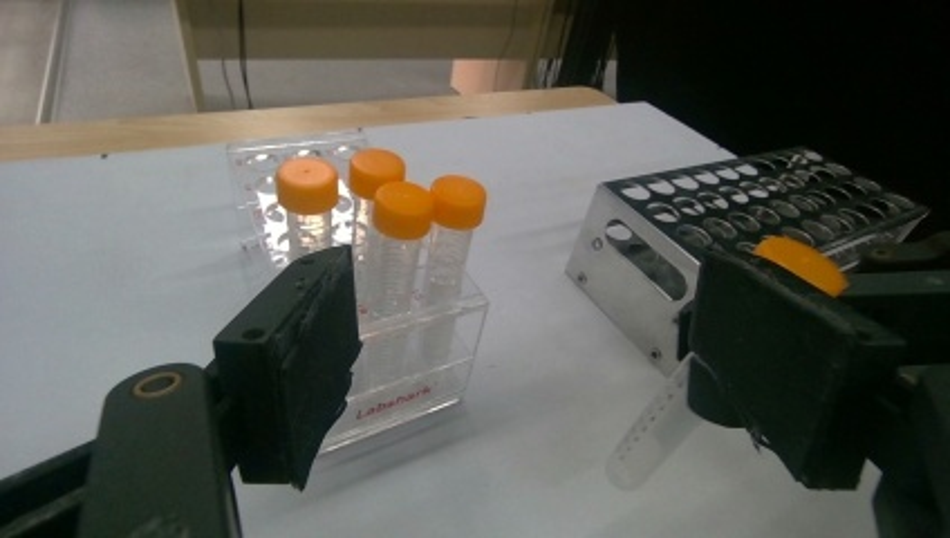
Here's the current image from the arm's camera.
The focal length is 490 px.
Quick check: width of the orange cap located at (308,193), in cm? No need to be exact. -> I'd put it at 2 centimetres.
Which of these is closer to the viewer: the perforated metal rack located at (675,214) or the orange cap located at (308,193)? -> The orange cap, I think.
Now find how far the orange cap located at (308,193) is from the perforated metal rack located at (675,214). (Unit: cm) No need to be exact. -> roughly 21 centimetres
